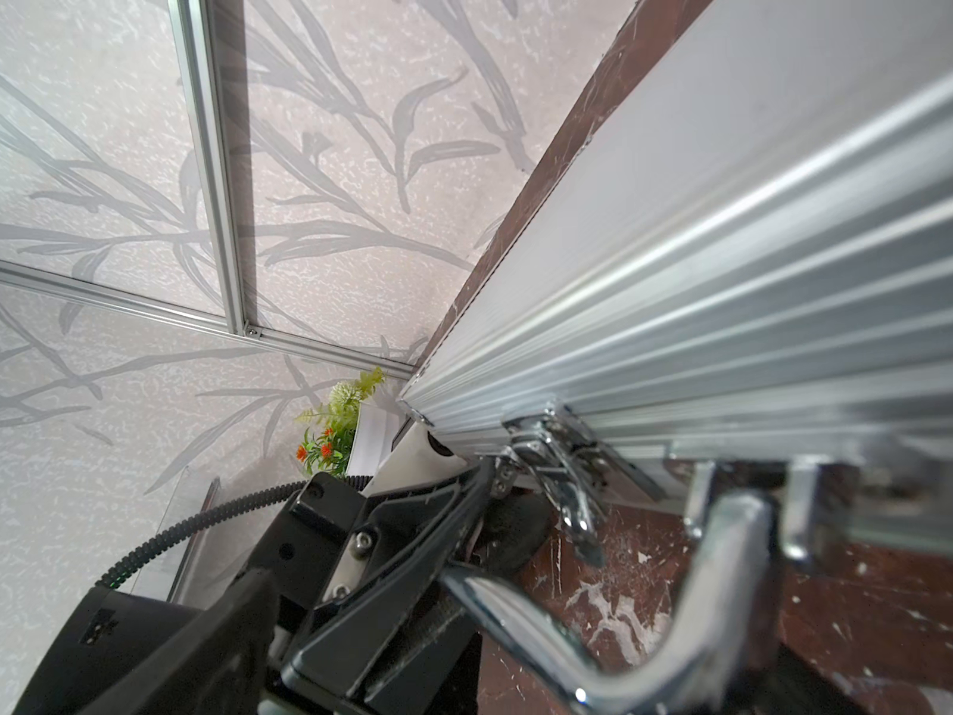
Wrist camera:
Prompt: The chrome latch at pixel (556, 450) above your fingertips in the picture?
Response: yep

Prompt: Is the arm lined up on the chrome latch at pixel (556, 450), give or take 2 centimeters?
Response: nope

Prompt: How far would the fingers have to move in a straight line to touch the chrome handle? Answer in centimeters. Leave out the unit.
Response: 5.5

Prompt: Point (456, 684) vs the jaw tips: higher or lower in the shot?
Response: lower

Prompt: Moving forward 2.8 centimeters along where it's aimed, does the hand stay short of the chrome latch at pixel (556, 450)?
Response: nope

